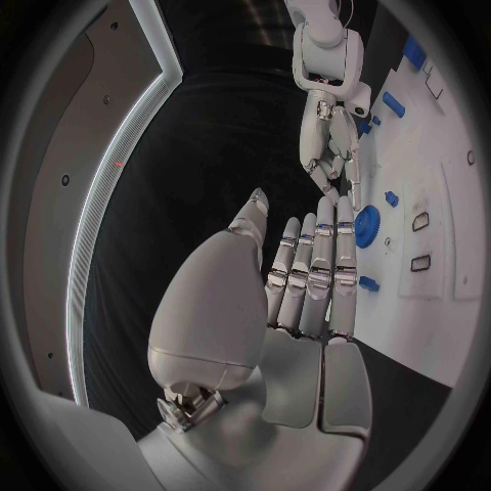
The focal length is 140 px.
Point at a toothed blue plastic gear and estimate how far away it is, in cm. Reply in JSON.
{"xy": [367, 224], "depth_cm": 16.9}
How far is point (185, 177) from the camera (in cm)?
74.5
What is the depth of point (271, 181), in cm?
70.0
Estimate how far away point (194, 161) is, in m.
0.76
